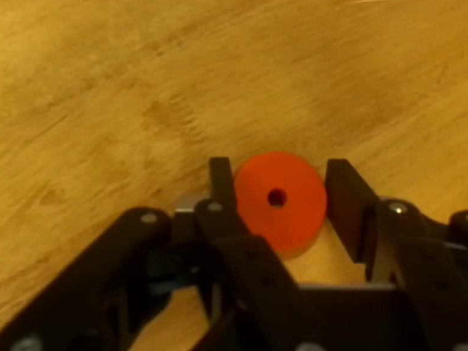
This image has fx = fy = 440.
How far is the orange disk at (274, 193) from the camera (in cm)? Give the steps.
Actual size ≈ 3.8 cm
Edge pixels: (241, 165), (319, 231)
Apparent size = sqrt((319 - 241)^2 + (231 - 165)^2) = 102 px
Distance from the camera = focal length * actual size / apparent size = 440 * 3.8 / 102 = 16.4 cm
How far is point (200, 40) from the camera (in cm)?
19.7
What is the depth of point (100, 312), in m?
0.088
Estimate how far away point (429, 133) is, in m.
0.188
